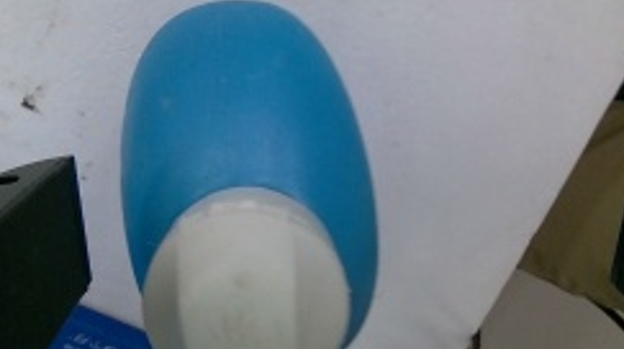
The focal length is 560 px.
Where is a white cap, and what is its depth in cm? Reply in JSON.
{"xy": [245, 298], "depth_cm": 8.1}
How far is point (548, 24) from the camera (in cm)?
26.5
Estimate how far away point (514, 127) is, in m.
0.276
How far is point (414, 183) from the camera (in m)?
0.280
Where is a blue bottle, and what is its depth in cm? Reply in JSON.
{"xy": [250, 206], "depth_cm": 8.8}
